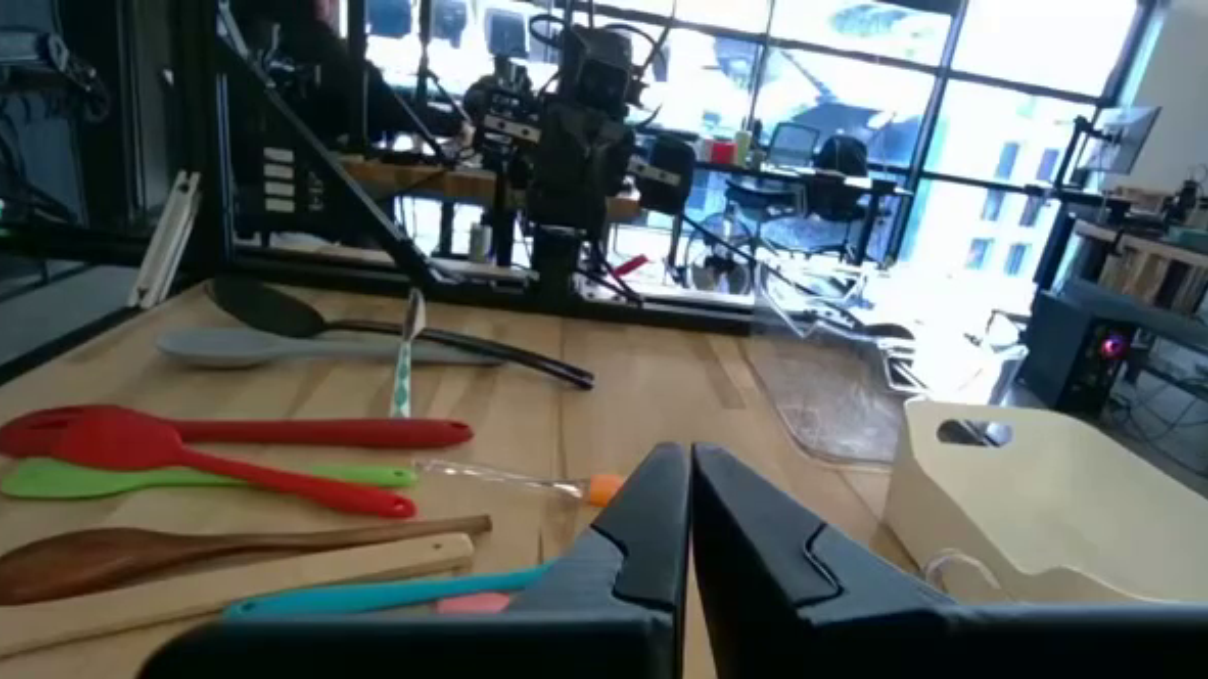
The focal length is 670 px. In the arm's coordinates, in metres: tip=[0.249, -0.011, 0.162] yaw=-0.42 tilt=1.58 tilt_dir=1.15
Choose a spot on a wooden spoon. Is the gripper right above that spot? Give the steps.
Wooden spoon: pixel (74, 563)
Going straight down, the gripper lands: below the picture
Error right in the picture ≈ -0.245 m
Error up in the picture ≈ 0.148 m
Picture right, in the arm's axes = (cos(yaw), sin(yaw)) = (cos(-0.42), sin(-0.42)) = (0.913, -0.408)
Picture up, in the arm's axes = (-sin(yaw), cos(yaw)) = (0.408, 0.913)
Move = error right · picture right + error up · picture up = -0.245 · (0.913, -0.408) + 0.148 · (0.408, 0.913) = (-0.163, 0.235) m
New position = tip + move = (0.249, -0.011) + (-0.163, 0.235) = (0.086, 0.224) m
Length of the move = √((-0.163)² + 0.235²) = 0.286 m
Lined up (within 0.02 m)? 0.286 ≥ 0.02, so no
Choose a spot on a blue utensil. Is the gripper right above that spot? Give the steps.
Blue utensil: pixel (368, 596)
Going straight down, the gripper lands: below the picture
Error right in the picture ≈ -0.118 m
Error up in the picture ≈ 0.159 m
Picture right, in the arm's axes = (cos(yaw), sin(yaw)) = (cos(-0.42), sin(-0.42)) = (0.913, -0.408)
Picture up, in the arm's axes = (-sin(yaw), cos(yaw)) = (0.408, 0.913)
Move = error right · picture right + error up · picture up = -0.118 · (0.913, -0.408) + 0.159 · (0.408, 0.913) = (-0.043, 0.193) m
New position = tip + move = (0.249, -0.011) + (-0.043, 0.193) = (0.206, 0.182) m
Length of the move = √((-0.043)² + 0.193²) = 0.198 m
Lined up (within 0.02 m)? 0.198 ≥ 0.02, so no
